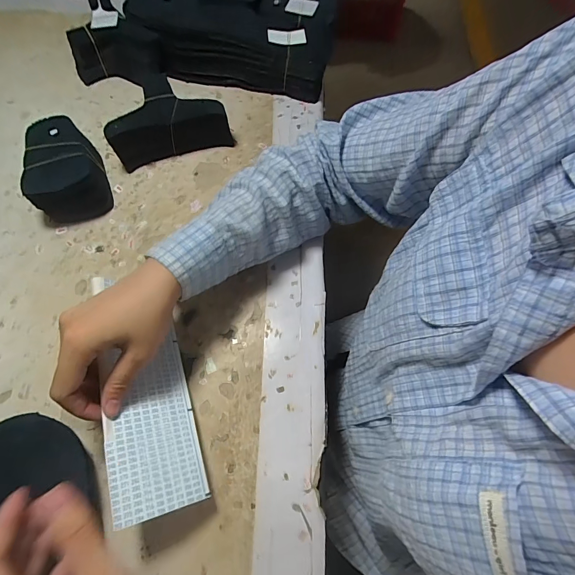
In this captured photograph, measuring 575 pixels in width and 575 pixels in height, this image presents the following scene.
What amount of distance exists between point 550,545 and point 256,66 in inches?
20.51

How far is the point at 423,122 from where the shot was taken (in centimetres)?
26.5

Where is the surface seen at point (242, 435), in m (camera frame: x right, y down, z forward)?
(-0.041, 0.133, 0.321)

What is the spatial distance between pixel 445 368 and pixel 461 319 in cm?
3.9

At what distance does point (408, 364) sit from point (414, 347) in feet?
0.062

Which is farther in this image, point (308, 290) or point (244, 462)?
point (308, 290)

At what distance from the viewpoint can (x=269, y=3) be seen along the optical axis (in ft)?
1.592

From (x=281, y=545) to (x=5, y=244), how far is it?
0.420m

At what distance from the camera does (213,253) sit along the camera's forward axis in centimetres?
29.9

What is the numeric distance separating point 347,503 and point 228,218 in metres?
0.359

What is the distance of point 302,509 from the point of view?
29.5 centimetres

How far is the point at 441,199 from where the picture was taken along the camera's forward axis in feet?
0.828

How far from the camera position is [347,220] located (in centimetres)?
40.8

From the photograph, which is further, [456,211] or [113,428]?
[113,428]

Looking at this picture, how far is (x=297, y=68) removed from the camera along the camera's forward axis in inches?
17.68

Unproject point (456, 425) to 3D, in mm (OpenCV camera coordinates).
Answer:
(102, 83, 214)

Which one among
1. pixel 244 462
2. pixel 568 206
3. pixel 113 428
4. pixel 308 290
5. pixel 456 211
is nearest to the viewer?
pixel 568 206

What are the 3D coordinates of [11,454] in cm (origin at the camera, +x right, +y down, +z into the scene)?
(-22.7, 13.7, 29.3)

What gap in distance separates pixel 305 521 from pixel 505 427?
189 millimetres

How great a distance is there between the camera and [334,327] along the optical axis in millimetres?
542

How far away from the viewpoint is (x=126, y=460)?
26.5cm

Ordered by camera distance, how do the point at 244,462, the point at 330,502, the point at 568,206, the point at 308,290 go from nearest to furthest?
the point at 568,206, the point at 244,462, the point at 308,290, the point at 330,502

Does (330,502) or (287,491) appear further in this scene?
(330,502)
